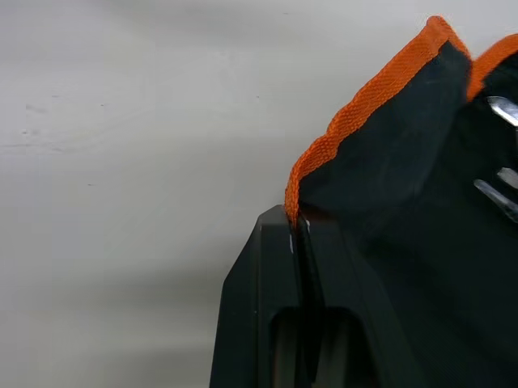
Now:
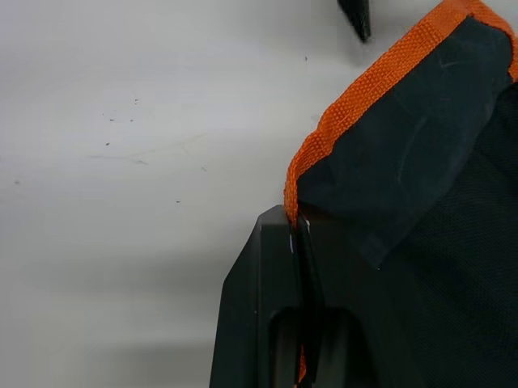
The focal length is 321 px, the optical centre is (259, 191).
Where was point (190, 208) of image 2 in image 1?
[205, 204]
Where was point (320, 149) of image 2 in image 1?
[326, 152]
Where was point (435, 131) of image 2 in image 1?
[423, 139]
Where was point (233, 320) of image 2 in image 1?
on the gripper
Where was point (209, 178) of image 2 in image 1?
[222, 176]
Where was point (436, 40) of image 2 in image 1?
[424, 62]
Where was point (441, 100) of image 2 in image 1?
[428, 113]
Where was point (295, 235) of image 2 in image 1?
on the gripper
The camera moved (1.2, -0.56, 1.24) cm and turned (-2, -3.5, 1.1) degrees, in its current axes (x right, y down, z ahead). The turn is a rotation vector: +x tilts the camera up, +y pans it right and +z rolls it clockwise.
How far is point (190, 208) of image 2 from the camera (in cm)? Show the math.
In image 1: (205, 204)
Lens distortion: small
Without the rotation = (205, 204) rotated by (2, 3.5, -1.1) degrees = (225, 194)
Disparity in x = 225 - 190 = 35 px
Pixels from centre = 225 - 259 = -34 px
Depth = (focal length * move right - pixels from centre * move ahead) / disparity = (321 * 1.2 - (-34) * 1.24) / 35 = (385.2 - (-42.16)) / 35 = 427.36 / 35 = 12.2 cm
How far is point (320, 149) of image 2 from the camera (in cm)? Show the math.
In image 1: (326, 152)
Lens distortion: small
Without the rotation = (326, 152) rotated by (2, 3.5, -1.1) degrees = (346, 138)
Disparity in x = 346 - 320 = 26 px
Pixels from centre = 346 - 259 = 87 px
Depth = (focal length * move right - pixels from centre * move ahead) / disparity = (321 * 1.2 - 87 * 1.24) / 26 = (385.2 - 107.88) / 26 = 277.32 / 26 = 10.7 cm
